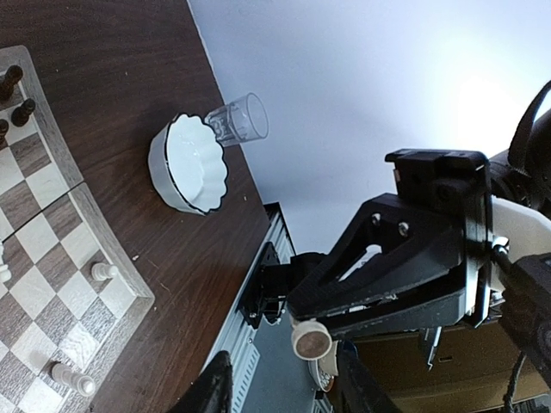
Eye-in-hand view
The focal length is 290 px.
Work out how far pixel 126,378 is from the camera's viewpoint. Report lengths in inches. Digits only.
9.3
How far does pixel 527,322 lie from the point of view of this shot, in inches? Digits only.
3.0
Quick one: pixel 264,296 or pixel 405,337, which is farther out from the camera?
pixel 405,337
